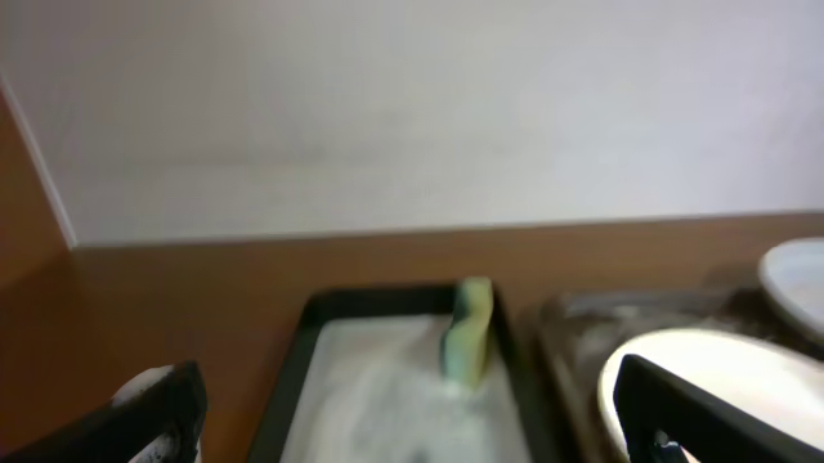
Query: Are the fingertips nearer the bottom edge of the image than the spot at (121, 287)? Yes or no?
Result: Yes.
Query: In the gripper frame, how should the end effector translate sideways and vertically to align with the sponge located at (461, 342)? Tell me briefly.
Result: Move 39 mm right and 153 mm down.
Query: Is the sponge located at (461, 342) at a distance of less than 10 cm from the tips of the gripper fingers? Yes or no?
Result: no
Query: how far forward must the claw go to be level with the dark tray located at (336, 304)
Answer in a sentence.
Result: Ignoring sideways offset, the dark tray located at (336, 304) is ahead of the fingertips along the approach axis by 284 mm.
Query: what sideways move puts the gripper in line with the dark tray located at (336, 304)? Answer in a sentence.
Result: The lateral move that lines the hand up with the dark tray located at (336, 304) is 79 mm left.
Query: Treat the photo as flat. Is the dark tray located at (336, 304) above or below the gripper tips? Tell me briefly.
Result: In the photo, the dark tray located at (336, 304) is above the gripper tips.
